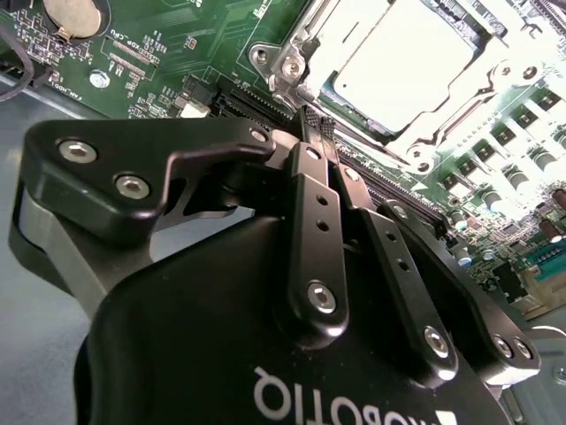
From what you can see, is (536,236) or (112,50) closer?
(112,50)

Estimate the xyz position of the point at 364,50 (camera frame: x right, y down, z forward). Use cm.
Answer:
(3.1, -6.0, 13.1)

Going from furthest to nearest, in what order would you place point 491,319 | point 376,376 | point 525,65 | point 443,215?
point 443,215, point 525,65, point 491,319, point 376,376

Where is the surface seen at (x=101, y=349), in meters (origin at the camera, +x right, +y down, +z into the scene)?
(-0.028, 0.021, 0.054)

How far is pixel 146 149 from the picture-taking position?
8.6 cm

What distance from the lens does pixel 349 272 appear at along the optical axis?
94 millimetres

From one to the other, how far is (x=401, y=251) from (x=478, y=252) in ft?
0.474

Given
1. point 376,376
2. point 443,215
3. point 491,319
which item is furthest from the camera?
point 443,215

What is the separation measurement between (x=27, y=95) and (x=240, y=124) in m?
0.098

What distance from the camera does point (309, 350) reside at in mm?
68

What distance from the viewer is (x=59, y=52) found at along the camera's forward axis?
142 mm

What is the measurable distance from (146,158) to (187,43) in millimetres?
77

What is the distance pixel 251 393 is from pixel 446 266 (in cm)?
7.9

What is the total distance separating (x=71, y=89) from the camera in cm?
15.2

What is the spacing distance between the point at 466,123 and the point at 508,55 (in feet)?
0.100

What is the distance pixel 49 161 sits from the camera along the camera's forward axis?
2.70 inches

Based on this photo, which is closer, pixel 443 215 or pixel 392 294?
pixel 392 294

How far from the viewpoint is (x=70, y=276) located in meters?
0.074

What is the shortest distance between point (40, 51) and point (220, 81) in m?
0.074

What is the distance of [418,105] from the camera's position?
0.477ft

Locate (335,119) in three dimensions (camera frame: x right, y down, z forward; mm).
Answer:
(24, -41, 156)

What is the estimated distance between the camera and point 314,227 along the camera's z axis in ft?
0.290

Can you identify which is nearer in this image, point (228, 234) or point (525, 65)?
point (228, 234)
